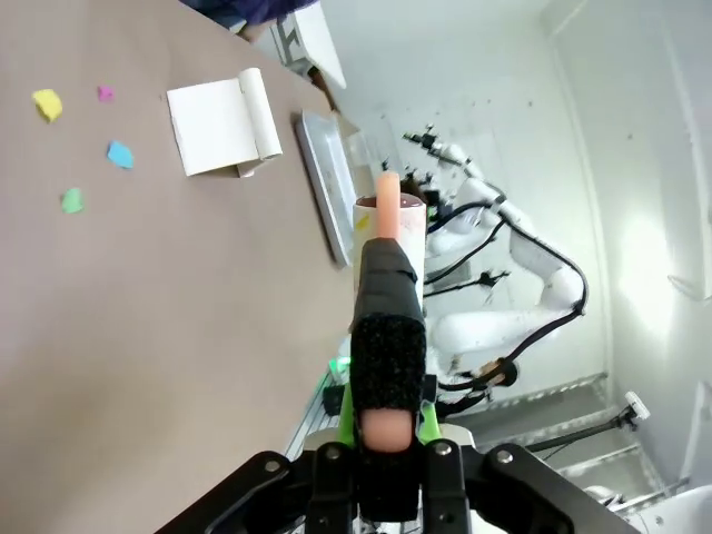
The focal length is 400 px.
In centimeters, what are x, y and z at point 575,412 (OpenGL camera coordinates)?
(231.0, -146.4, -364.4)

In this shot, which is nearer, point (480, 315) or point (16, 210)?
point (16, 210)

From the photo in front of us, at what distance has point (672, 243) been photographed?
2.160 m

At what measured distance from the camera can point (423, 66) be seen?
11.781ft

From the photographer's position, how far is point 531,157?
355.4 centimetres

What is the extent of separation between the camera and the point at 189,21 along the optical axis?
0.448 m

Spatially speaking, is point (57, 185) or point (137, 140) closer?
point (57, 185)

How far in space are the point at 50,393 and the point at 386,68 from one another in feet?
13.524

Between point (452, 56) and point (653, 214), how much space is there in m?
2.377

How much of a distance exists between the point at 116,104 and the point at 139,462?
0.305 m

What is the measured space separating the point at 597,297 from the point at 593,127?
5.742 ft

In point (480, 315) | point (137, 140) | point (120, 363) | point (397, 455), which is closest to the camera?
point (397, 455)

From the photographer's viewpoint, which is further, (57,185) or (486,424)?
(486,424)

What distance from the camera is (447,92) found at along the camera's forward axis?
3.615 metres

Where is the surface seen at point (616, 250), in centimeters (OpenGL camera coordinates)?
(234.8, 20.0, -311.2)

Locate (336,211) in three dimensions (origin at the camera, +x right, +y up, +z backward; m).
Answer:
(-0.048, 0.149, -0.973)

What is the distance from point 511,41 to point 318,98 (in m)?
3.231

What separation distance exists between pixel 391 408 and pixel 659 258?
10.511 ft

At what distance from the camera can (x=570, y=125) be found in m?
3.341

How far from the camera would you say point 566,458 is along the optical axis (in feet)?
9.941

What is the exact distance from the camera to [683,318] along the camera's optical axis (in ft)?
7.039

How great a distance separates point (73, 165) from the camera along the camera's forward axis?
248 millimetres

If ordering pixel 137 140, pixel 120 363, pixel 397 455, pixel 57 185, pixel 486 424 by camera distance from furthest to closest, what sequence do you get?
pixel 486 424 > pixel 137 140 > pixel 120 363 > pixel 57 185 > pixel 397 455
